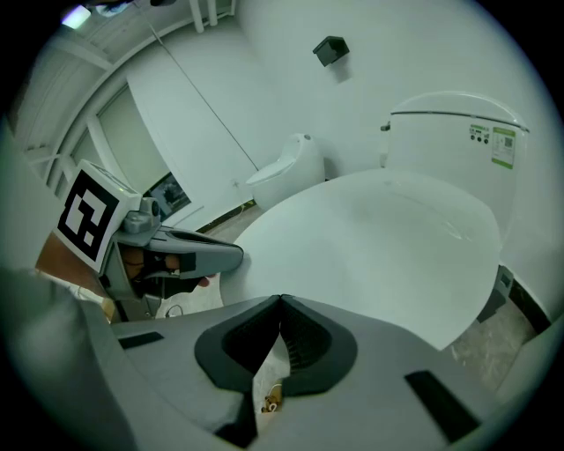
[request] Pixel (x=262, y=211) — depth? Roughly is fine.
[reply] About 1597 mm
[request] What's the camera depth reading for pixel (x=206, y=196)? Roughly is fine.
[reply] About 1558 mm
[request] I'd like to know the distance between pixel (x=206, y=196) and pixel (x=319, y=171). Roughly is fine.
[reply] About 1398 mm
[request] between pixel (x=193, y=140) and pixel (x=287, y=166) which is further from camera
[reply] Pixel (x=193, y=140)
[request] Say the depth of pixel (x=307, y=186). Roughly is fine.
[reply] About 1000 mm
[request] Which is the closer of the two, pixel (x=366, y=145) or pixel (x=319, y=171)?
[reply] Pixel (x=366, y=145)
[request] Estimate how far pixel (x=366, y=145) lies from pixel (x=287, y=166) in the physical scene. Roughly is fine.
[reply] About 549 mm
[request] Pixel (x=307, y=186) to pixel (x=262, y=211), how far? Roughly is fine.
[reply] About 758 mm
